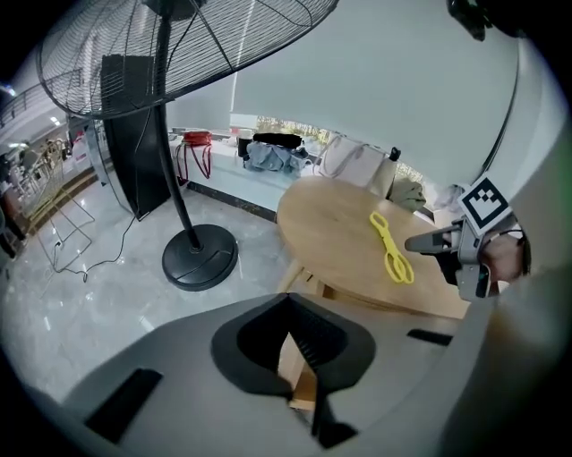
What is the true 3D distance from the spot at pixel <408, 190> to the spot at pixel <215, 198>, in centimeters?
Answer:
about 124.6 cm
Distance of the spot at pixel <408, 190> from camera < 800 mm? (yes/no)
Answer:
yes
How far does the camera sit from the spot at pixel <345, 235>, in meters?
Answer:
about 0.288 m
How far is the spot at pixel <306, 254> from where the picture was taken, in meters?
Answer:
about 0.233 m
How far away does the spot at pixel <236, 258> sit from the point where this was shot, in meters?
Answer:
about 0.676 m
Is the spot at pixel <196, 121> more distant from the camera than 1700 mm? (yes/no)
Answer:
no
